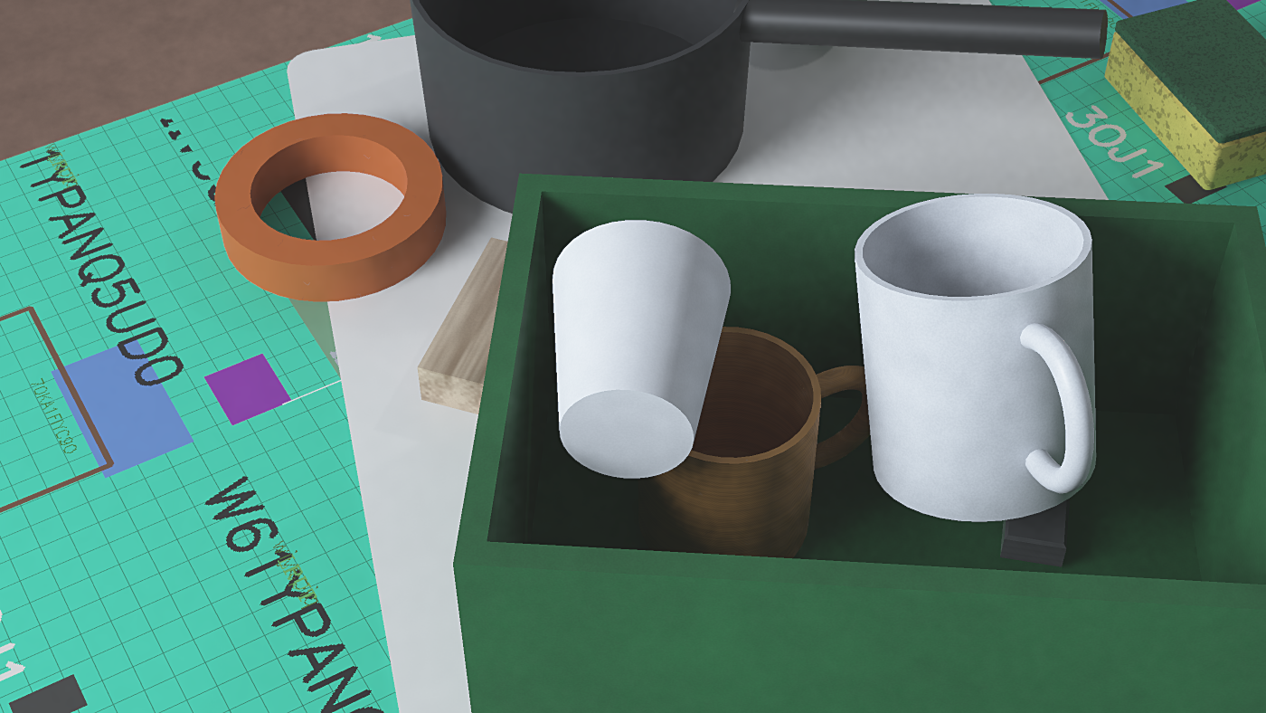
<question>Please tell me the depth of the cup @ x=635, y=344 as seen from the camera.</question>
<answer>About 68.5 centimetres.</answer>
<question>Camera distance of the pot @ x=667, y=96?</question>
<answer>It's 88.8 centimetres away.</answer>
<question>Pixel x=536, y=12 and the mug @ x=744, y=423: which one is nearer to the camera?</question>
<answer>Closer: the mug @ x=744, y=423</answer>
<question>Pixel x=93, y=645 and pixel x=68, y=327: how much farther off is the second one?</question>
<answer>12.1 centimetres behind.</answer>
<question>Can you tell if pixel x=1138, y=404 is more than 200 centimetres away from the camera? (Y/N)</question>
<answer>N.</answer>
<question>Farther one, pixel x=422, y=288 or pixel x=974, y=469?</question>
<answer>That would be pixel x=422, y=288.</answer>
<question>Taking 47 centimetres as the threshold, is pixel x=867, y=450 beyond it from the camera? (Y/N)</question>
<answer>Y.</answer>
